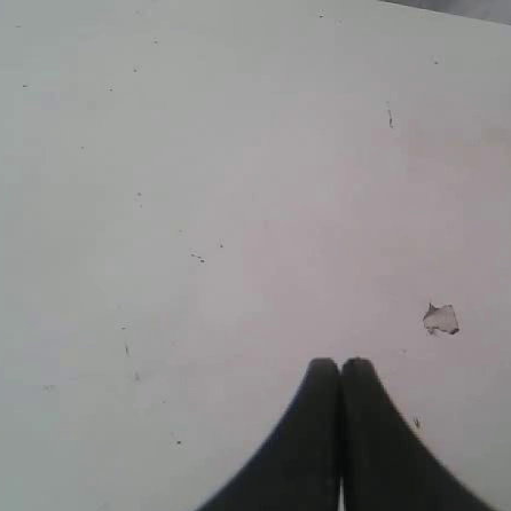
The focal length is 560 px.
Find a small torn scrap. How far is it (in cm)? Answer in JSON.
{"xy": [440, 317], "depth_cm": 31.9}
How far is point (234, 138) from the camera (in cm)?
41.3
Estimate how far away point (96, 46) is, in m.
0.47
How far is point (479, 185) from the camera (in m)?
0.42
